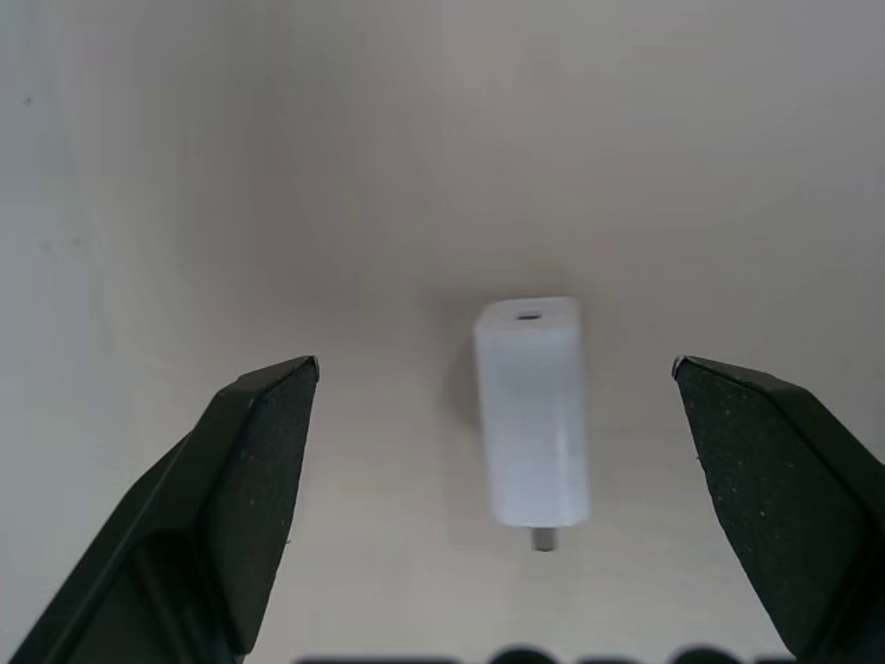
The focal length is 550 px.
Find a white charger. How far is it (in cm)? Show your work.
Pixel: (530, 410)
Edge pixels: (481, 427), (583, 422)
Size in the image = sqrt((583 - 481)^2 + (427 - 422)^2) = 102 px
Physical size ≈ 2.2 cm
Distance from the camera = focal length * physical size / size in the image = 550 * 2.2 / 102 = 11.9 cm
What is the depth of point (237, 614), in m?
0.067
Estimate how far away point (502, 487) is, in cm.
12.4
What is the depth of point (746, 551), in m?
0.081
